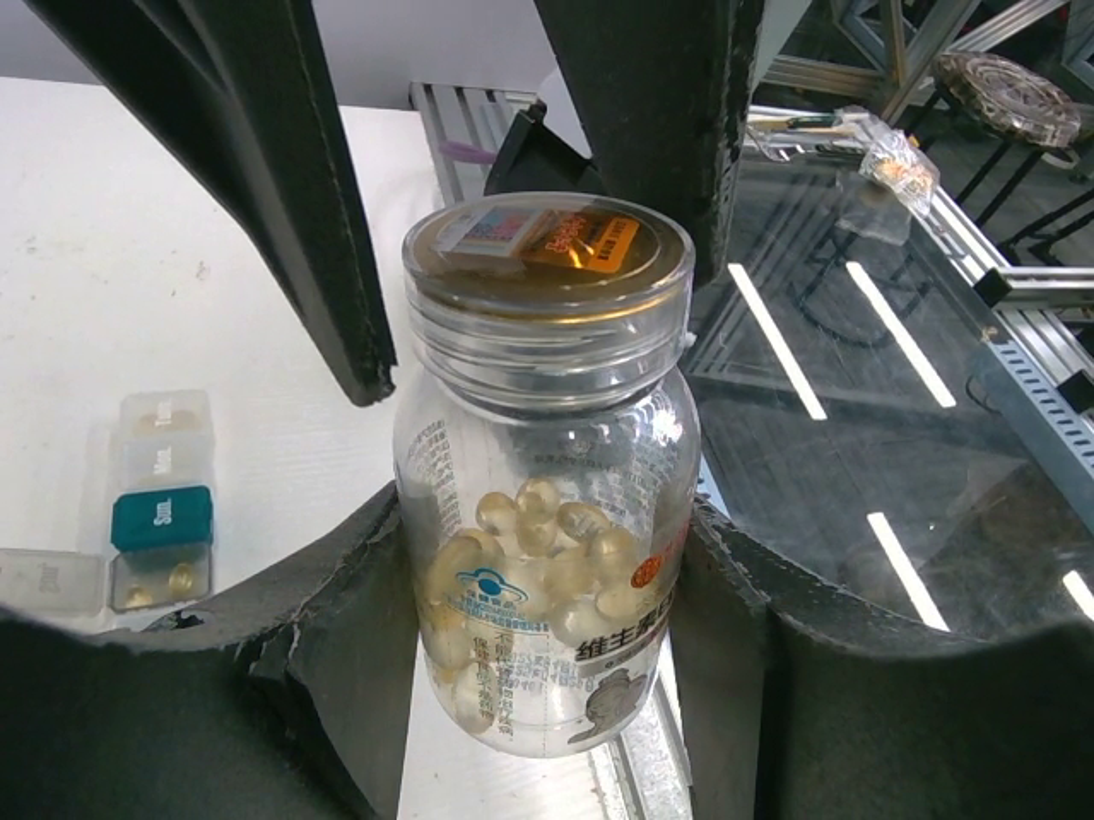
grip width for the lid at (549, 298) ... 3.6 cm
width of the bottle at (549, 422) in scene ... 4.7 cm
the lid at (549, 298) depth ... 7.8 cm
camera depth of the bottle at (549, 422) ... 8.9 cm
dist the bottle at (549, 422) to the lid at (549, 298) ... 1.8 cm
